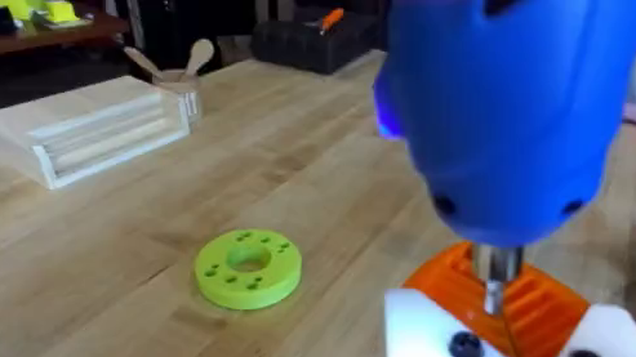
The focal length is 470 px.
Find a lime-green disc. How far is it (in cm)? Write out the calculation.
Position in the image: (248, 263)
Endpoints: (195, 270), (301, 270)
Span in pixels = 301 - 195 = 106 px
Actual span ≈ 8.8 cm
Depth = focal length × actual span / span in pixels = 470 × 8.8 / 106 = 39.0 cm
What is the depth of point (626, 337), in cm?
12.2
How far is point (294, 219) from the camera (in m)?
0.492
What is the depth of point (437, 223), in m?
0.504
